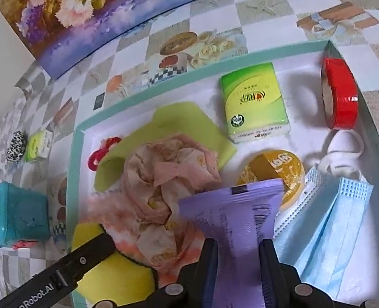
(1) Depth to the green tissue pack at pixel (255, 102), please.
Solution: 6.8 inches
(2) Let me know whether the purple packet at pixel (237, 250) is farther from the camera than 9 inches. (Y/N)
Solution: N
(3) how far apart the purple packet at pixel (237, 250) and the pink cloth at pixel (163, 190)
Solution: 2.7 inches
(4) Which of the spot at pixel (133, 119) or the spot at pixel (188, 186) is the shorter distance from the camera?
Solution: The spot at pixel (188, 186)
